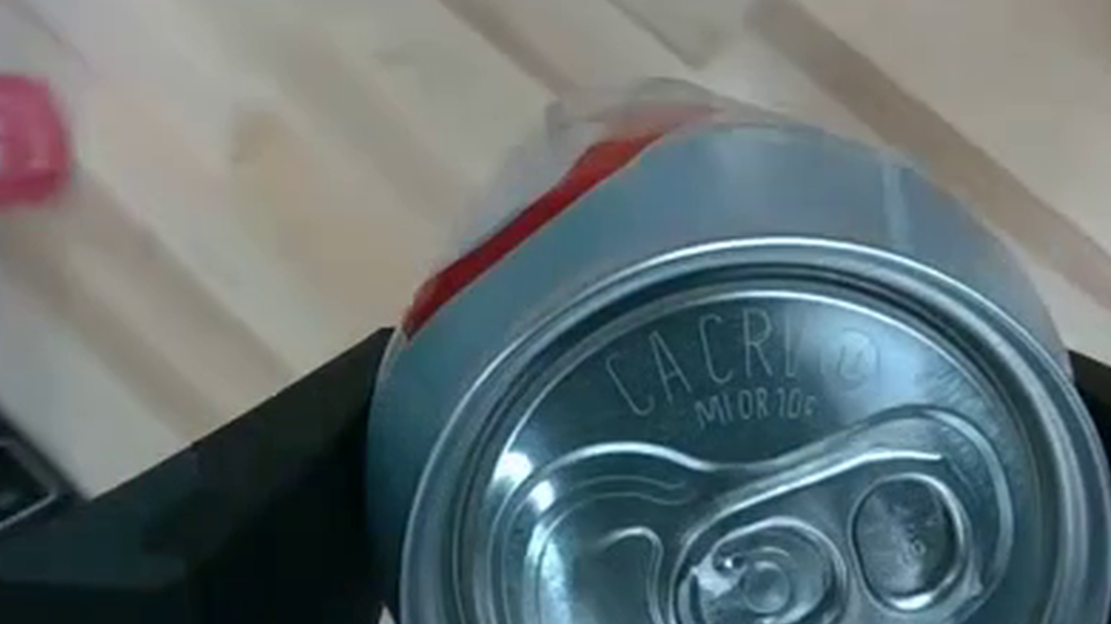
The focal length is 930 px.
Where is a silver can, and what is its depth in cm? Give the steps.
Position in the image: (744, 520)
Edge pixels: (374, 410), (1081, 410)
Size in pixels = 1081 − 374 = 707 px
Physical size ≈ 5.9 cm
Distance from the camera = focal length × physical size / size in pixels = 930 × 5.9 / 707 = 7.8 cm
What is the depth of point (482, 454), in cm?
7.2
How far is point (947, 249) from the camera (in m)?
0.075
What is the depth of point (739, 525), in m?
0.074
